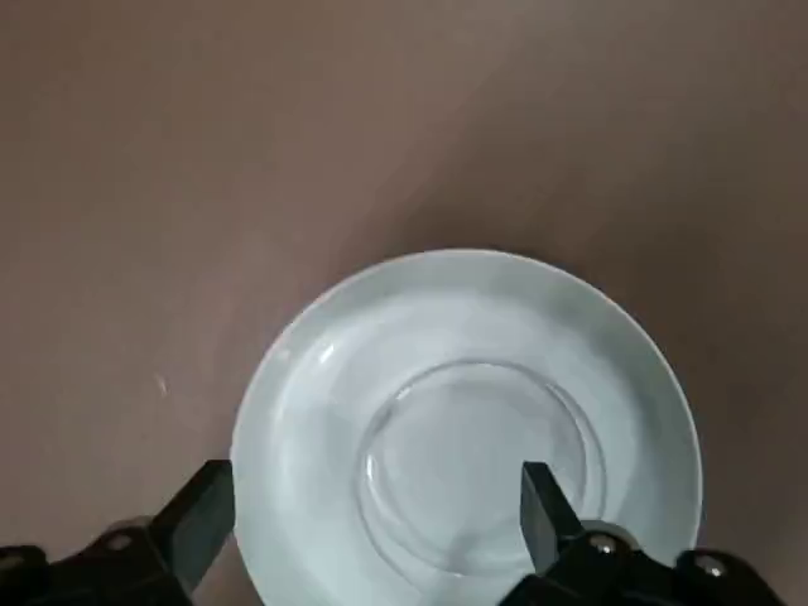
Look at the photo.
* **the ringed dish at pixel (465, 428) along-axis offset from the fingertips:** 2 inches.
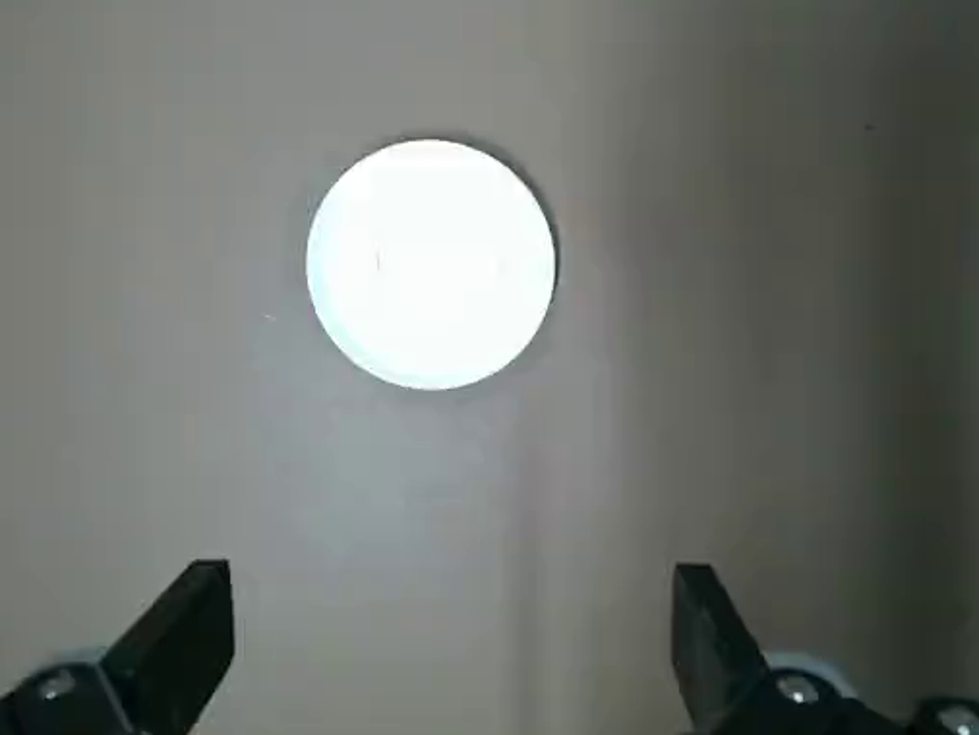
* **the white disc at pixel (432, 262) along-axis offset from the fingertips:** 17 inches.
